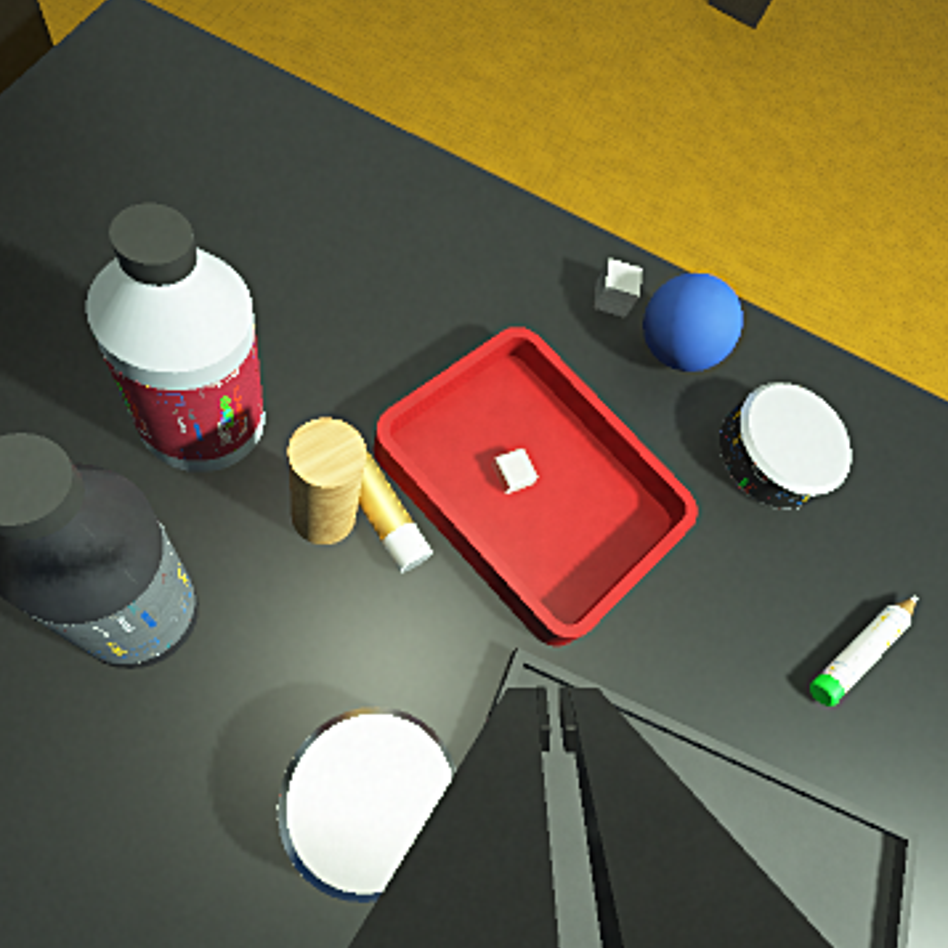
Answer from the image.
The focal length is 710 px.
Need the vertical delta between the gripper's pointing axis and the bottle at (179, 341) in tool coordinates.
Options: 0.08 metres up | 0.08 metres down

0.08 metres up

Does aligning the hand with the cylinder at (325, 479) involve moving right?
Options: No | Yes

No

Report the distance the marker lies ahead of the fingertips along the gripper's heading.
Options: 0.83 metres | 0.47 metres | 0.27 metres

0.27 metres

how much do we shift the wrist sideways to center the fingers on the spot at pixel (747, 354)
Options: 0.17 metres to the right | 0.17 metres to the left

0.17 metres to the right

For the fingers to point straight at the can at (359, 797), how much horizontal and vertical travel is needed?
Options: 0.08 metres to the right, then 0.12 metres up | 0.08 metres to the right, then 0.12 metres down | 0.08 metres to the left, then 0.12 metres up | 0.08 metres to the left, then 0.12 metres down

0.08 metres to the left, then 0.12 metres down

